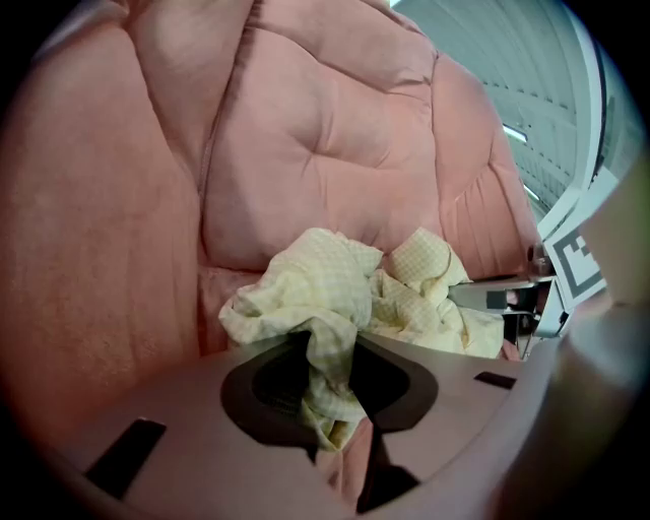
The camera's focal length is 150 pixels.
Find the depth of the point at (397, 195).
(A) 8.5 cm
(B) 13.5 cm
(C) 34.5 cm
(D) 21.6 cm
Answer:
D
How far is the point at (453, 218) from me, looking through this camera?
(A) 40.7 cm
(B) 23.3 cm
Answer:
B
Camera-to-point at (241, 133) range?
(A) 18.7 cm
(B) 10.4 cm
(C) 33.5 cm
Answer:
B
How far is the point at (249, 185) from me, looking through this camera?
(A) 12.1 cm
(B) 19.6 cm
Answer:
A
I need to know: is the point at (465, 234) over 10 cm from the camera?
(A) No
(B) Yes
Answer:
B
